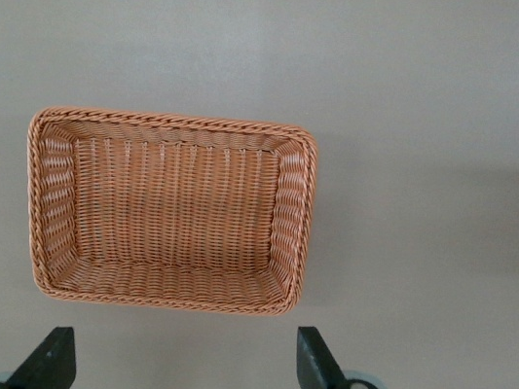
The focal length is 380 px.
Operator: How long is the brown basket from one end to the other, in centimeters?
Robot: 33.9 cm
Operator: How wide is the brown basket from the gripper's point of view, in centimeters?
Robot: 23.9 cm
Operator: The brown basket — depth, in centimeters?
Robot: 51.3 cm
